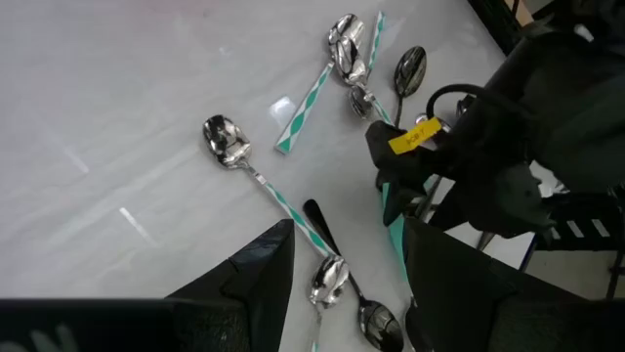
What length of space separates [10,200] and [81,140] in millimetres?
61

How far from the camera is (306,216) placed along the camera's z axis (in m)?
0.318

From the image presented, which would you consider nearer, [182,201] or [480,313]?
[480,313]

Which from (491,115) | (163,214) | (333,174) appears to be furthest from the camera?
(333,174)

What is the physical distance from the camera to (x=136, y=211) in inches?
9.91

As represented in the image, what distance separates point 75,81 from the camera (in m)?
0.253

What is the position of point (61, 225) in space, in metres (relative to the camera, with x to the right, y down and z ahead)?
(-0.185, 0.034, 0.228)

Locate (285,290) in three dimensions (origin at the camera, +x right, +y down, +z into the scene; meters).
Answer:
(-0.008, 0.032, 0.090)

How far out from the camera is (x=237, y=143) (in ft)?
0.943

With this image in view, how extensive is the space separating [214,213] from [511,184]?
0.239 meters

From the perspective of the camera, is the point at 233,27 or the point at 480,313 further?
the point at 233,27

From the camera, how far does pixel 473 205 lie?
0.248m

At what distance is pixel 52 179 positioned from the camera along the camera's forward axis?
0.232 m

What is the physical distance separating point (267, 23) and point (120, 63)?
15.6cm

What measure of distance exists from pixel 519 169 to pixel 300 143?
0.198 m

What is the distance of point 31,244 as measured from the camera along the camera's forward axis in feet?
0.717

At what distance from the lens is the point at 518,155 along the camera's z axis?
0.233 m

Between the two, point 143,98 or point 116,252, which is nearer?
point 116,252

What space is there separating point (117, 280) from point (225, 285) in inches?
8.84

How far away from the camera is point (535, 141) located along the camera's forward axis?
0.192 metres

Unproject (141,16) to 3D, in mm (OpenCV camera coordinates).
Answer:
(-160, -150, 288)

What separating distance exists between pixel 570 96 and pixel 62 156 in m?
0.337

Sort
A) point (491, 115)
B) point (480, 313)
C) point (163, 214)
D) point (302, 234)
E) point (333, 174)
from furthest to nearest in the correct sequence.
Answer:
1. point (333, 174)
2. point (302, 234)
3. point (163, 214)
4. point (491, 115)
5. point (480, 313)
